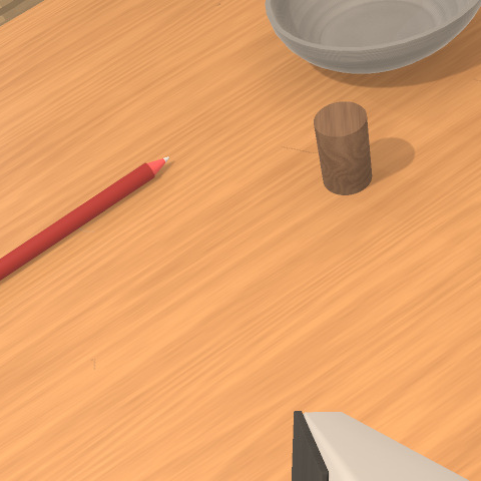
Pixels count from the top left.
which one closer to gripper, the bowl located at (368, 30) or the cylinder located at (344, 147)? cylinder
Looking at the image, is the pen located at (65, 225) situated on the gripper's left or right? left
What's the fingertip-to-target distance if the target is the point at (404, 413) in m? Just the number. 0.189
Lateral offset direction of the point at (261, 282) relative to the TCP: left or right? right
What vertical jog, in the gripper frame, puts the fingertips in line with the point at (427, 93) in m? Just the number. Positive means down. -0.057
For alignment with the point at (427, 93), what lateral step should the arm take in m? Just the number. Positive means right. 0.161
